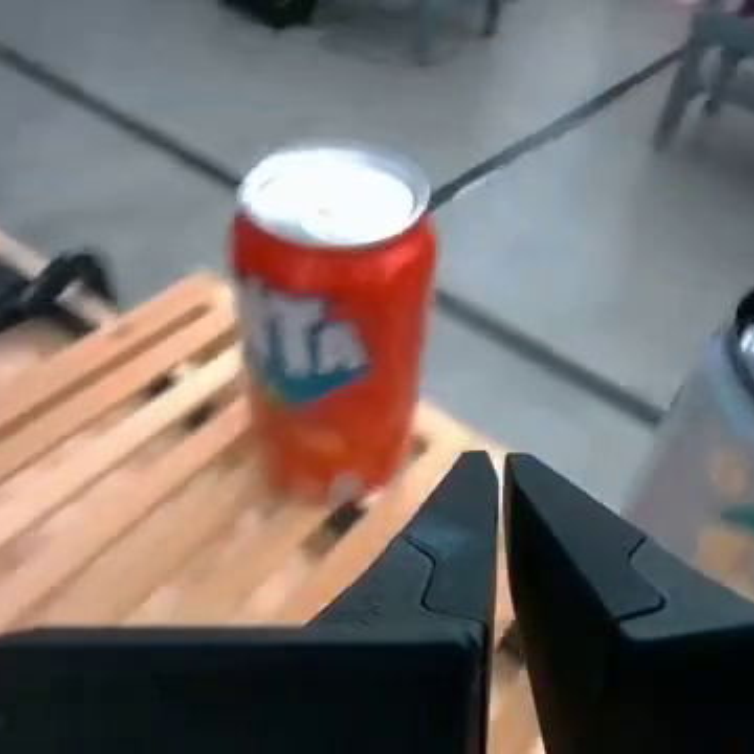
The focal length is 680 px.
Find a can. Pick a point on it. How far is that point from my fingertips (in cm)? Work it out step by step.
Where the fingertips would meet: at (514, 486), depth ≈ 10.9 cm
Can: at (334, 229), depth ≈ 19.2 cm
Forward = object depth - fingertip depth = 19.2 - 10.9 = 8.3 cm
Right of the fingertips ≈ -4.3 cm
Down from the fingertips ≈ -5.8 cm
Straight-line distance = √(forward² + right² + down²) = √(8.3² + (-4.3)² + (-5.8)²) = 11.0 cm
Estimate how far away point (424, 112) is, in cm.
275.0
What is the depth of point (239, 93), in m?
2.710
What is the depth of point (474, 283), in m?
2.011
